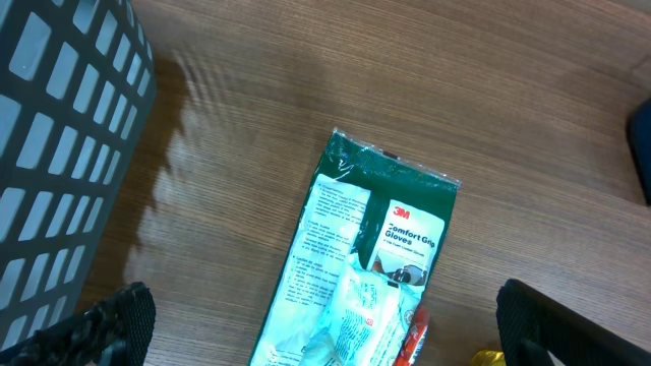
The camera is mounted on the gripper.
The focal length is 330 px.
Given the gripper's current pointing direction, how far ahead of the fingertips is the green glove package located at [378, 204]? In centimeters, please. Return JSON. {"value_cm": 19}
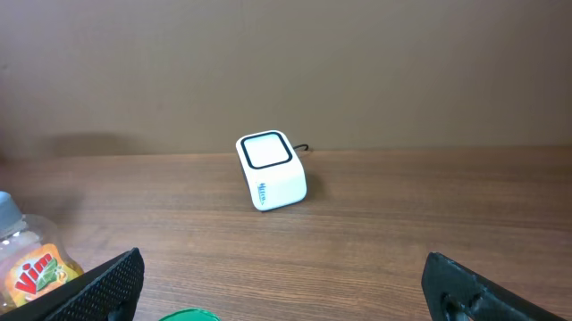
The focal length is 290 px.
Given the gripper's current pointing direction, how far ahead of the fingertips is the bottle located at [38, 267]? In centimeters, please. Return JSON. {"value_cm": 12}
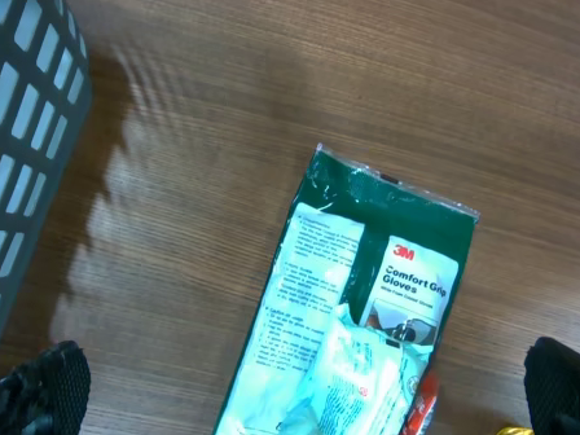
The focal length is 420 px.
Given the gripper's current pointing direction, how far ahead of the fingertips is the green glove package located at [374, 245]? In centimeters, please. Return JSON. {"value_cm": 19}
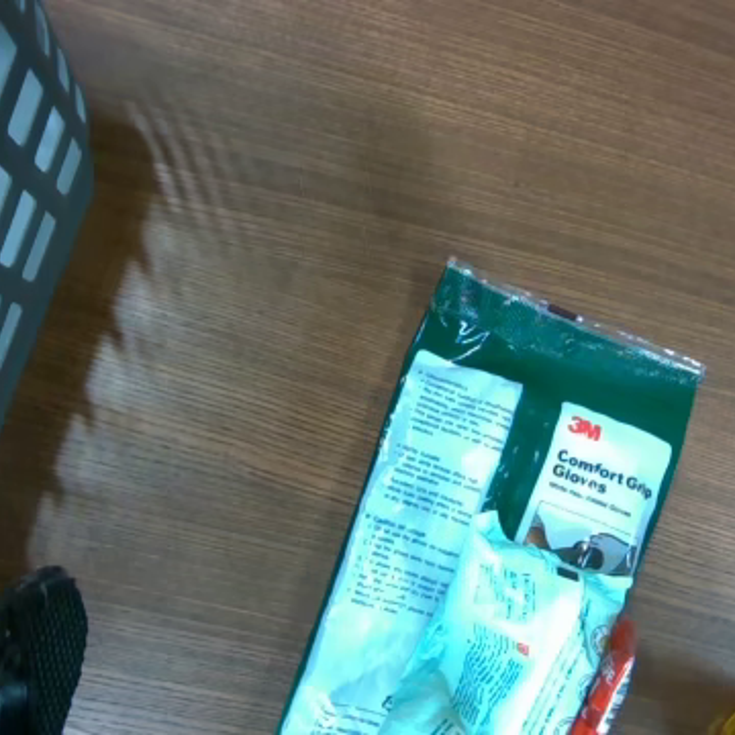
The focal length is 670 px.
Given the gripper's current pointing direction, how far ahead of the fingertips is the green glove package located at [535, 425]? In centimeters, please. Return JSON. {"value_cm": 19}
